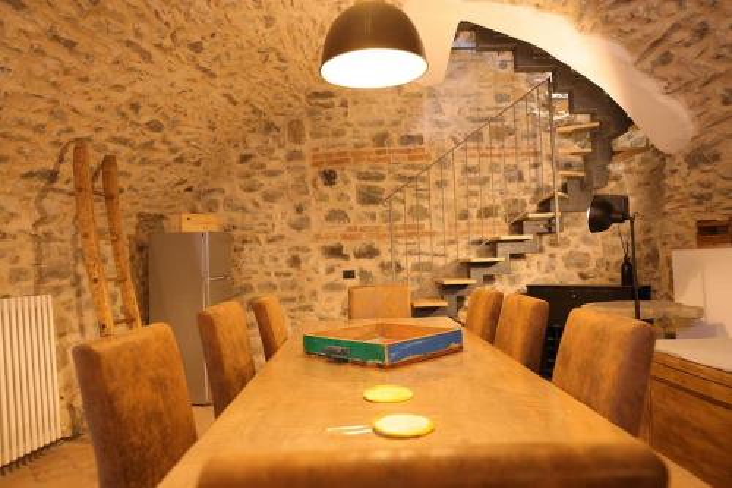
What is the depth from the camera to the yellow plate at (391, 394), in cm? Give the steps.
Opposite edges: (362, 393), (413, 393)
True size parallel to the image plane ≈ 13.2 cm
Size in the image = 413 − 362 = 51 px
Focal length ≈ 510 px
Distance from the camera = focal length × true size / size in the image = 510 × 13.2 / 51 = 132.0 cm
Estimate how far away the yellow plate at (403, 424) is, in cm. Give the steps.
Opposite edges: (372, 425), (434, 425)
True size parallel to the image plane ≈ 12.5 cm
Size in the image = 434 − 372 = 62 px
Distance from the camera = focal length × true size / size in the image = 510 × 12.5 / 62 = 102.8 cm
